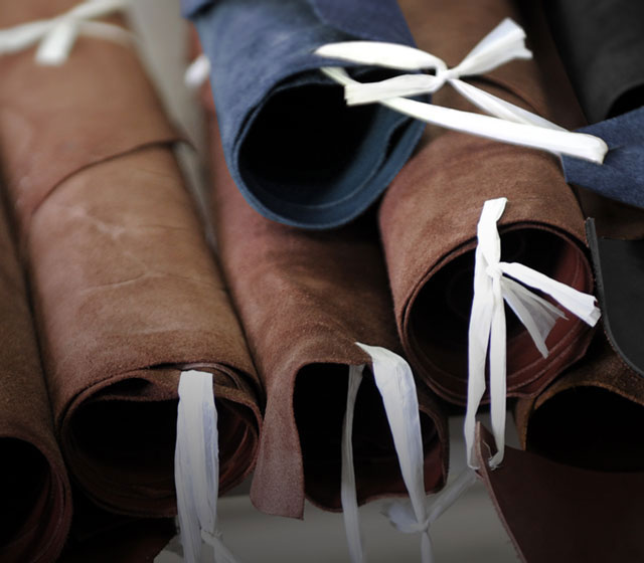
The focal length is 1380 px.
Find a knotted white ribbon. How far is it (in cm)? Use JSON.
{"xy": [450, 118], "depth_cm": 80.3}
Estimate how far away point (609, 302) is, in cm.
74.9
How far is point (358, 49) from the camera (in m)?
0.825
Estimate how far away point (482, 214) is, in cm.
75.9
